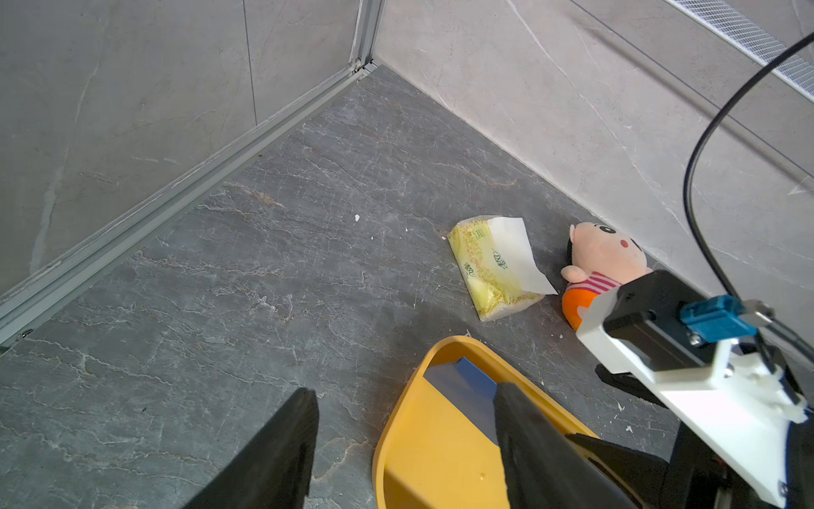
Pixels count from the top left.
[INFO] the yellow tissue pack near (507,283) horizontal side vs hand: right
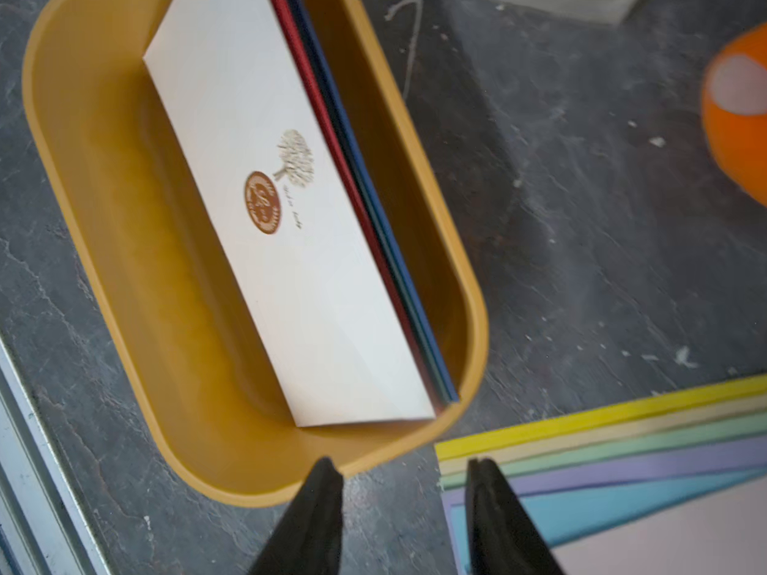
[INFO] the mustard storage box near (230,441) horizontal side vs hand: left
